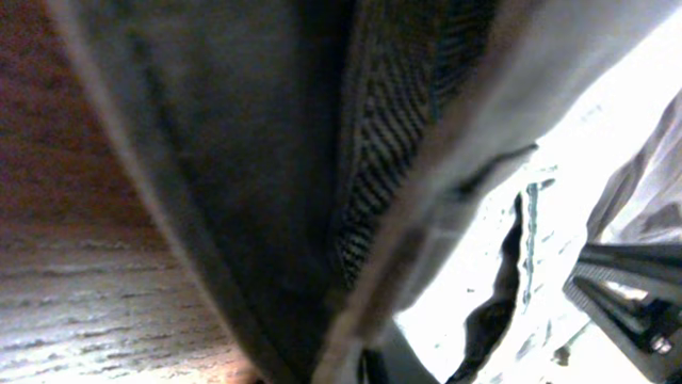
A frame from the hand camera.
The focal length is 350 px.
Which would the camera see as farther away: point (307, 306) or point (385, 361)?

Point (307, 306).

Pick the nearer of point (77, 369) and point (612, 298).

Point (77, 369).

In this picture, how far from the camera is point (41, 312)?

0.054 m.

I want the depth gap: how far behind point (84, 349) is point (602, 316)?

0.132 m.

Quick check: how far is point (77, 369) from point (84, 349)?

0.005 m.

